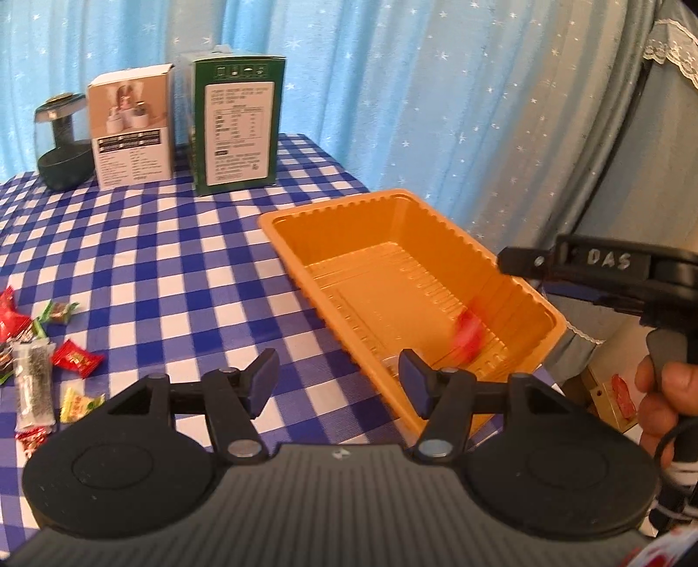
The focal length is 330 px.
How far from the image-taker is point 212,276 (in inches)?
13.10

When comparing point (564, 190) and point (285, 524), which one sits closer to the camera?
point (285, 524)

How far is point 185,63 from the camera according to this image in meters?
0.374

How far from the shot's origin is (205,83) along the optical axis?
1.105ft

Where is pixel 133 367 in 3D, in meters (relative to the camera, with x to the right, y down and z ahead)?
(-0.180, 0.080, 0.235)

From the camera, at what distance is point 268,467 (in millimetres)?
54

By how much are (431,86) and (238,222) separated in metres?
0.615

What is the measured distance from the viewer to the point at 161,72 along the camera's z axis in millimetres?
359

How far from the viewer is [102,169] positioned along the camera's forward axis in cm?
40.6

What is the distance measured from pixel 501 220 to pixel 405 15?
77.8 cm

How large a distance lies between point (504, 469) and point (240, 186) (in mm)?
485

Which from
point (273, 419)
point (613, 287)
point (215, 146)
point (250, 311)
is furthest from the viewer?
point (215, 146)

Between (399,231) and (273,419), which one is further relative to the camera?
(399,231)

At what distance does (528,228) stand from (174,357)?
3.737ft

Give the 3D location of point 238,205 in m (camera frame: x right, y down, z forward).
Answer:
(-0.143, -0.100, 0.439)

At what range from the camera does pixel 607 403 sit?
85.9 cm

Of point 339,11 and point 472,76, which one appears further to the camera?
point 472,76

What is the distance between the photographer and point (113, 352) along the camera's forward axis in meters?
0.240

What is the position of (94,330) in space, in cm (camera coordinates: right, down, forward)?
(-24.0, 5.4, 24.9)

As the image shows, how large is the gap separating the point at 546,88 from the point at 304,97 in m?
0.759

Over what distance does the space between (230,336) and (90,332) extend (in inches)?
5.86

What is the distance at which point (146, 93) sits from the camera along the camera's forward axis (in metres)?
0.364

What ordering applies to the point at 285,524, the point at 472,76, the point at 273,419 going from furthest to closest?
the point at 472,76 > the point at 273,419 > the point at 285,524
